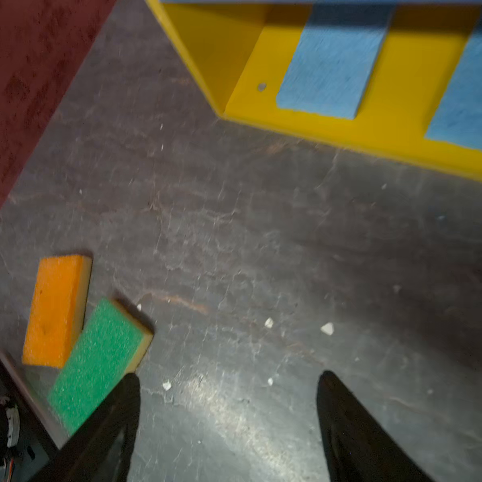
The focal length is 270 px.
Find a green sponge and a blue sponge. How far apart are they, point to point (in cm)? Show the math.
Green sponge: pixel (115, 340), depth ≈ 27.5 cm
Blue sponge: pixel (345, 31), depth ≈ 24.7 cm
Difference in the image plane ≈ 35.2 cm
Depth difference = 27.5 - 24.7 = 2.8 cm
Straight-line distance = sqrt(difference in the image plane^2 + depth difference^2) = sqrt(35.2^2 + 2.8^2) = 35.3 cm
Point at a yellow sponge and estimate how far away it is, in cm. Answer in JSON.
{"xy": [56, 320], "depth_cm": 31.3}
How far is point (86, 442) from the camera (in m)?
0.065
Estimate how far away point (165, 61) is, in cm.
37.6
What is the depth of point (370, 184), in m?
0.233
